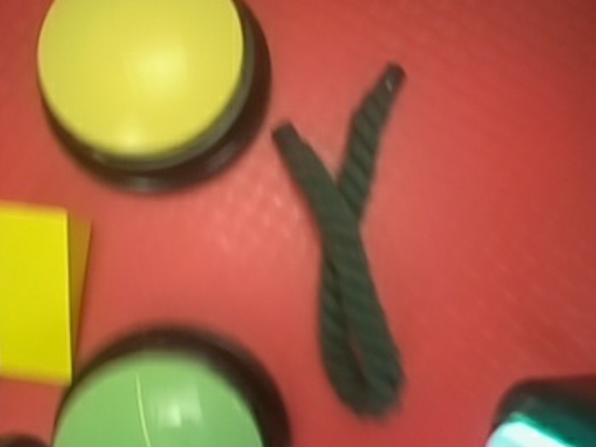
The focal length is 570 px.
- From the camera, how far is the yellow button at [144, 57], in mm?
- about 194mm
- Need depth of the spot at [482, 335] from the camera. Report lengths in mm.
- about 216mm
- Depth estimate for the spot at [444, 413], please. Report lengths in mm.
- about 212mm
